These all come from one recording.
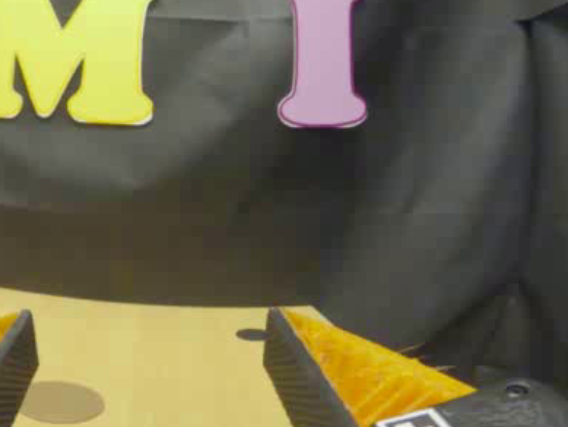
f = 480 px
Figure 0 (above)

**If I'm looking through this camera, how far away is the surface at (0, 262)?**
0.739 meters.

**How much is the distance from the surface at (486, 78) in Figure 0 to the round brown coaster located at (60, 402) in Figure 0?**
0.893 meters.

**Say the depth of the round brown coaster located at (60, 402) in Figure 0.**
0.419 meters.

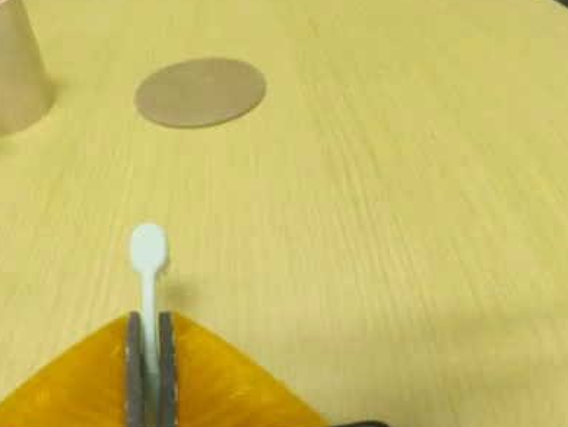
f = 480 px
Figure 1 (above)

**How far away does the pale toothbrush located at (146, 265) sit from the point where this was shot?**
0.152 meters.

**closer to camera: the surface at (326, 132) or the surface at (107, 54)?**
The surface at (326, 132).

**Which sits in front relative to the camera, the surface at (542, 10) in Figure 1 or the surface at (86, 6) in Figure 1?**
The surface at (542, 10) in Figure 1.

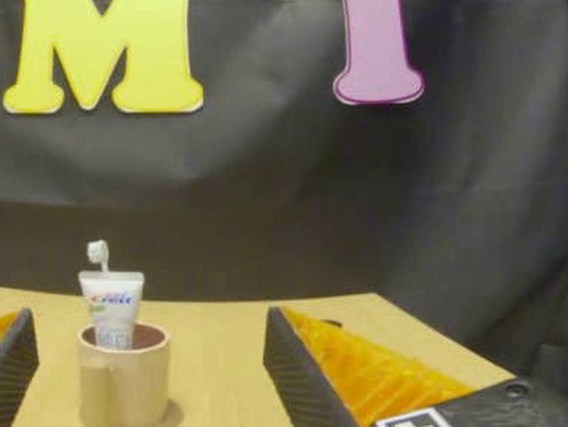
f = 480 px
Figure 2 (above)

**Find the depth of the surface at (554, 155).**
0.783 meters.

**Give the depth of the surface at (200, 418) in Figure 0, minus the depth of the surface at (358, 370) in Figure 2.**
0.318 meters.

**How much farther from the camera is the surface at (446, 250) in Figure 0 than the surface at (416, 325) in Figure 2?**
0.219 meters.

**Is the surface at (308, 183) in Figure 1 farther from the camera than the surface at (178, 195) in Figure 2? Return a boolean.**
False

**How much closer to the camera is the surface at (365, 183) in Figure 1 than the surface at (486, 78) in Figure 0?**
0.585 meters.

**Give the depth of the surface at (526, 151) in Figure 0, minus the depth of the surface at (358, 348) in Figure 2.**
0.702 meters.

